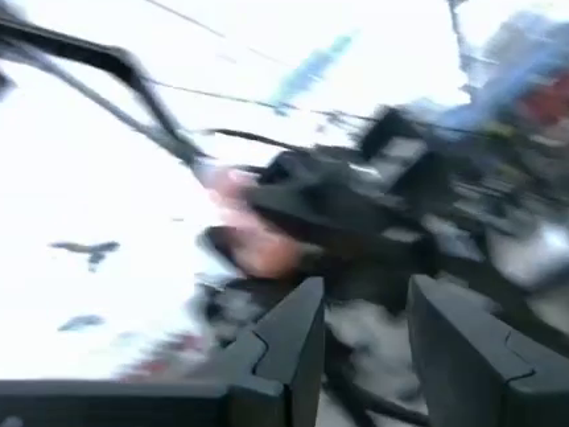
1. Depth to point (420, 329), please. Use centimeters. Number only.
8.8
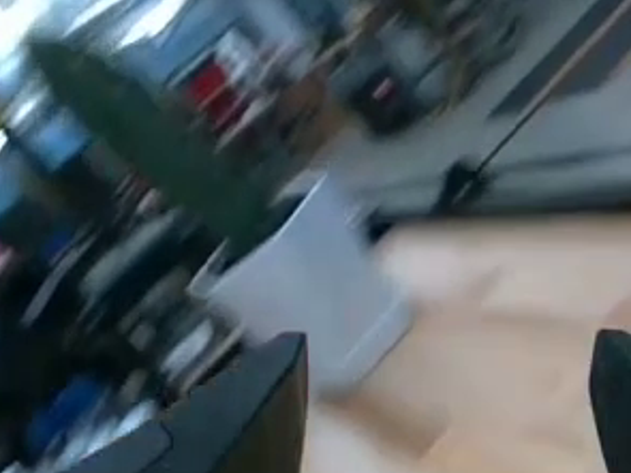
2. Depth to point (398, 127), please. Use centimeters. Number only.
538.0
